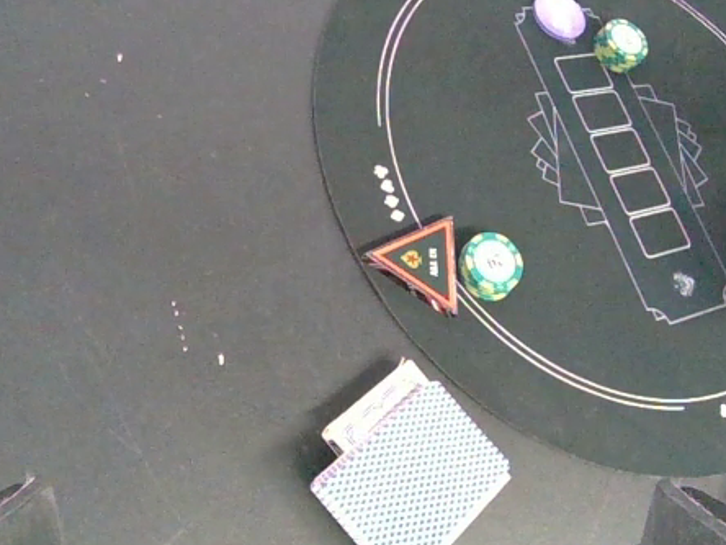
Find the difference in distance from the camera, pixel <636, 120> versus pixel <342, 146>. Around 9.1 cm
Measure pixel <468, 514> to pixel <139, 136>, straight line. Around 29.0 cm
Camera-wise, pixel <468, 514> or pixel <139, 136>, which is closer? Pixel <468, 514>
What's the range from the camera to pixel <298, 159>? Around 41.9 cm
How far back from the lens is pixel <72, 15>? Around 40.8 cm
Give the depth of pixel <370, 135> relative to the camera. Around 44.0 cm
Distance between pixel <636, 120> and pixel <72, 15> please Around 42.1 cm
